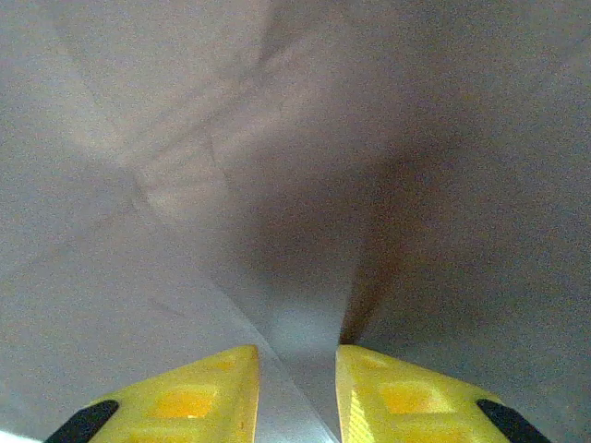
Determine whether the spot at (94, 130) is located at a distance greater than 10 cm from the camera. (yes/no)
No.
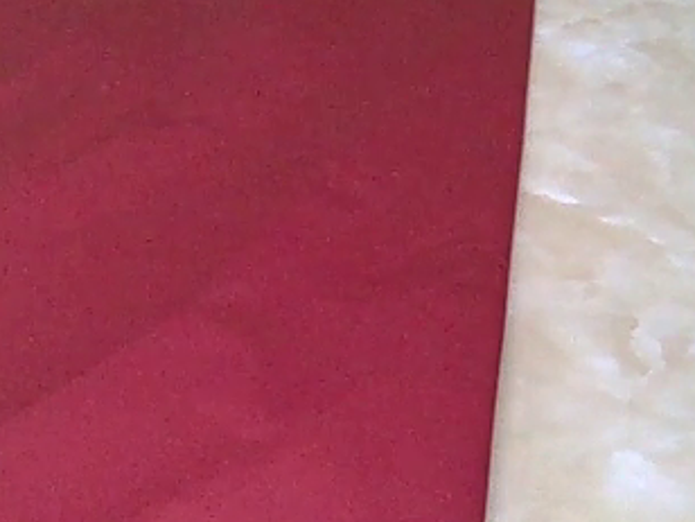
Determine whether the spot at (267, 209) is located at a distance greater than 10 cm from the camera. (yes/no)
Yes.
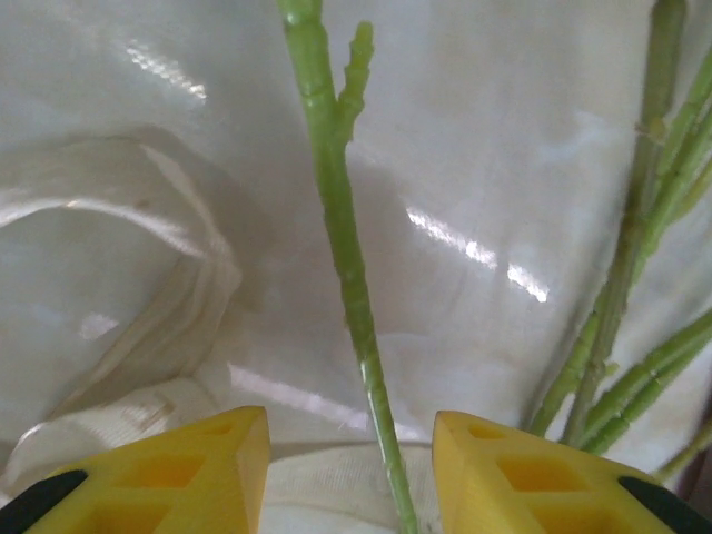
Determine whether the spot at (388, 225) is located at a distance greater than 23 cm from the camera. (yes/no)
No.
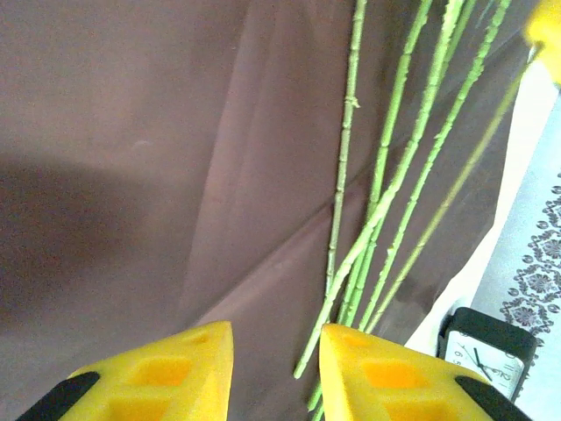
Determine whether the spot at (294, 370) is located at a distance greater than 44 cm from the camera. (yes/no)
No.
